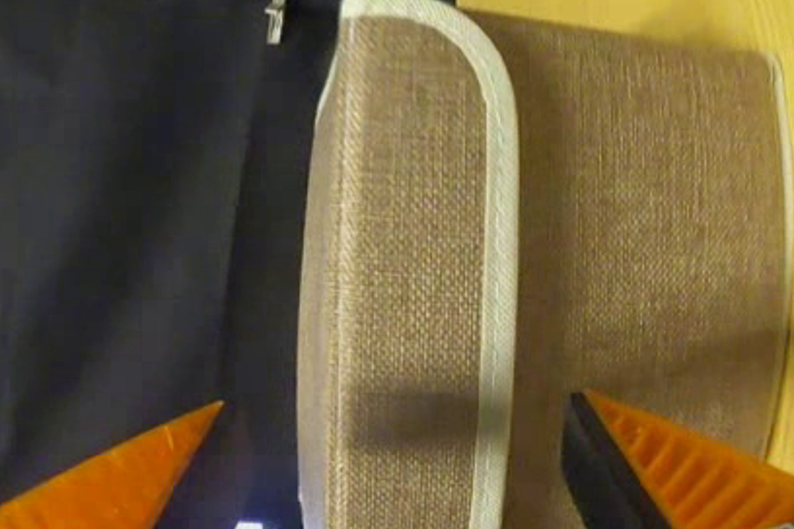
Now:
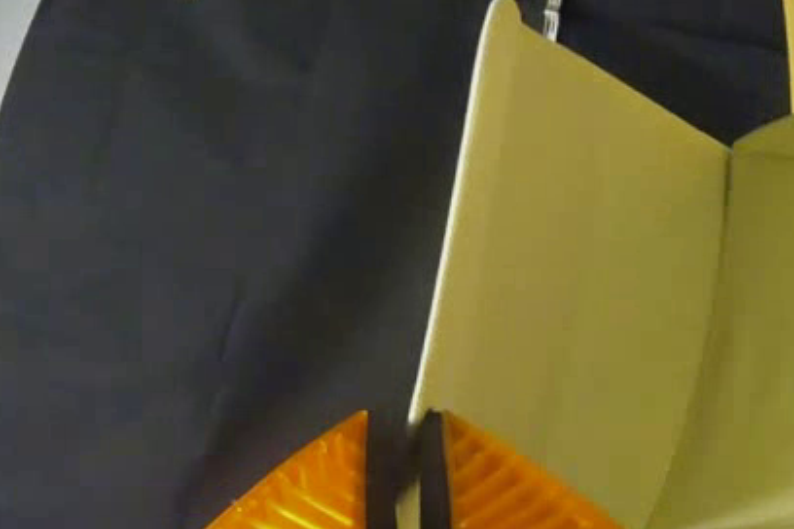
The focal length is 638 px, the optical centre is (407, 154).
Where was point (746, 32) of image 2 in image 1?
hidden
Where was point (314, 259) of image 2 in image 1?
[70, 253]
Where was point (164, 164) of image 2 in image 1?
out of view
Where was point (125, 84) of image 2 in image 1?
out of view
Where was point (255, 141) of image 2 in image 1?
[11, 146]
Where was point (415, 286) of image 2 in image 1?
[161, 271]
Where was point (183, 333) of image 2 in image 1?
out of view
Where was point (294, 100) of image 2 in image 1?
[43, 105]
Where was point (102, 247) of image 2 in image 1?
out of view
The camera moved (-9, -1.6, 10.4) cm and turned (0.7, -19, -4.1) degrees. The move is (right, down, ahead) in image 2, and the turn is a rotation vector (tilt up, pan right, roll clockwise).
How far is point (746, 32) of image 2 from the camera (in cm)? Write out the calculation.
Match in image 1: hidden, so can't triangulate
Depth by eye ≈ 85.2 cm
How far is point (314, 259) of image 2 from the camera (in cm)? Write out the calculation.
Match in image 1: (70, 253)
Lens distortion: too large to triangulate
Depth by eye ≈ 99.4 cm
